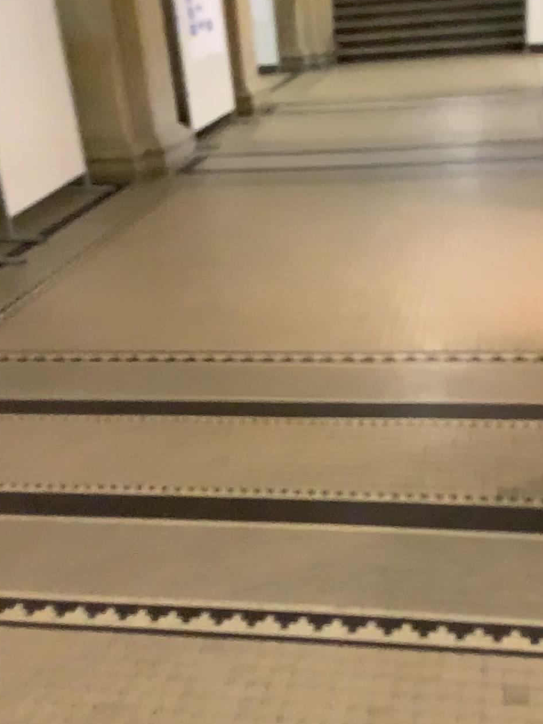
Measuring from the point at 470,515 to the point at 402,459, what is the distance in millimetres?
356

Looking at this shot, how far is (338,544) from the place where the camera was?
2359 millimetres

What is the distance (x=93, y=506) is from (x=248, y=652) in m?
0.80

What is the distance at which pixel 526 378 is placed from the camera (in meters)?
3.11

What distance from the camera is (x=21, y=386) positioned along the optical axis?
3.48 m

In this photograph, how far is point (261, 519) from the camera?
8.23 feet

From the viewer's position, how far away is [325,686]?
1907 millimetres

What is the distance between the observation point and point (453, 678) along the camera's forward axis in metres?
1.88

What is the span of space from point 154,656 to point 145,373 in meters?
1.55

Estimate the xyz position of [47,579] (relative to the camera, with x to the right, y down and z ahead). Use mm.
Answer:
(-576, 559, 2355)

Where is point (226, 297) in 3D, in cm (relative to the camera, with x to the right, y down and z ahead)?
(-21, -30, 418)

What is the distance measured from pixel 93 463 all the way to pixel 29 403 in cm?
60

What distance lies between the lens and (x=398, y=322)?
3683 mm

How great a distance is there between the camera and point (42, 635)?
217cm

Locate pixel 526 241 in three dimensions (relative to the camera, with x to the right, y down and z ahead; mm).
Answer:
(1295, -613, 4462)

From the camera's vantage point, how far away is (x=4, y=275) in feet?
15.7
